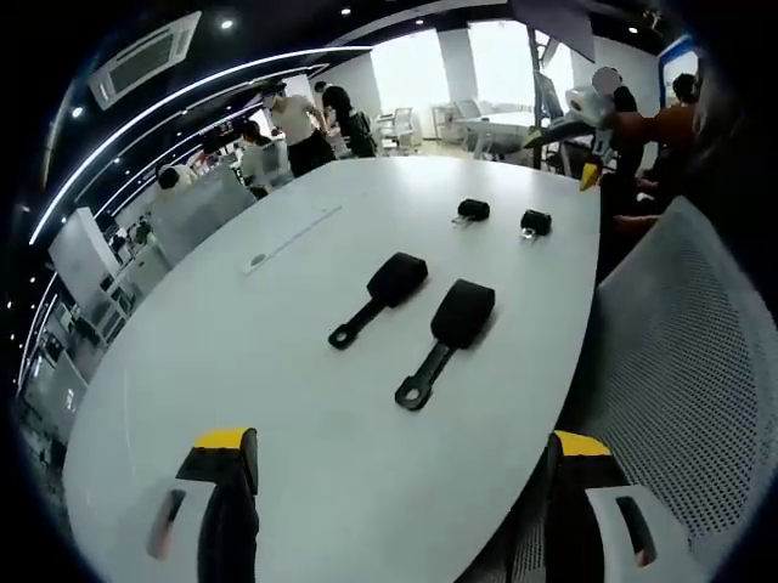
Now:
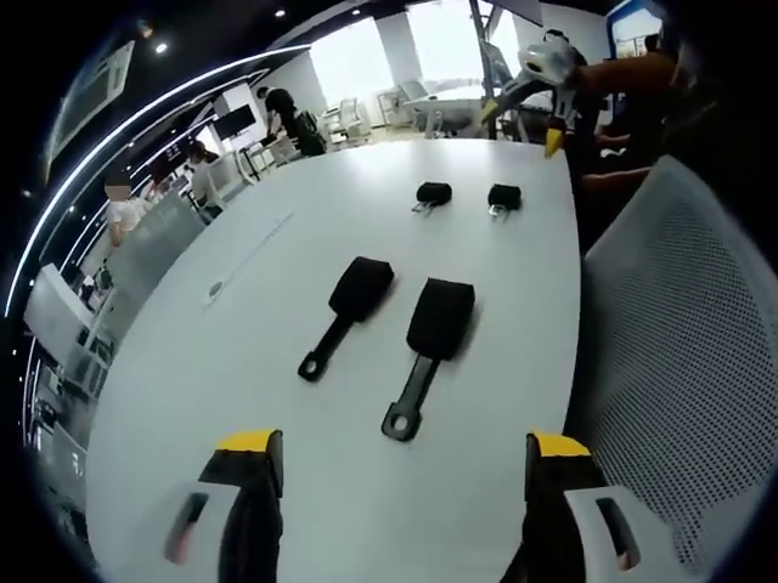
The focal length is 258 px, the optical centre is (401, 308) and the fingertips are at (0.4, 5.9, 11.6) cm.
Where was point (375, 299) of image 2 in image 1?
[407, 290]
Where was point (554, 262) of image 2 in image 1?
[571, 284]
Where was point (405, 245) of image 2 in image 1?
[441, 250]
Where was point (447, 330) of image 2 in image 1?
[466, 324]
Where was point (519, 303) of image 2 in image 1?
[534, 312]
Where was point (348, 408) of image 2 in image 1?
[368, 376]
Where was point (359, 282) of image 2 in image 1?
[396, 273]
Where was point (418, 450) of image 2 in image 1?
[427, 420]
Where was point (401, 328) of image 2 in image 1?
[427, 316]
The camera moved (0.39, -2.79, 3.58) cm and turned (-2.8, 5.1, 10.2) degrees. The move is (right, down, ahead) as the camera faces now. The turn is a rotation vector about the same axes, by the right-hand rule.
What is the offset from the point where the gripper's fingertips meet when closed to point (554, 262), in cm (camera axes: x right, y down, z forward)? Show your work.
In image 1: (571, 284)
Lens distortion: too large to triangulate
Depth ≈ 27.2 cm
Right of the camera ≈ 18.8 cm
Down from the camera ≈ -5.6 cm
From the fingertips = (right, down, depth) - fingertips = (18.8, -5.6, 27.2) - (0.4, 5.9, 11.6) = (18.4, -11.5, 15.6) cm
Between the fingers? no
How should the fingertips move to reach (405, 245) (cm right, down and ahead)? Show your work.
In image 1: (441, 250)
Lens distortion: too large to triangulate
Depth ≈ 34.3 cm
Right of the camera = (x - centre x) * depth / focal length = (405 - 401) * 34.3 / 258 = 0.5 cm
Down from the camera = (y - centre y) * depth / focal length = (245 - 308) * 34.3 / 258 = -8.4 cm
From the fingertips = (right, down, depth) - fingertips = (0.5, -8.4, 34.3) - (0.4, 5.9, 11.6) = (0.1, -14.3, 22.7) cm
Between the fingers? no
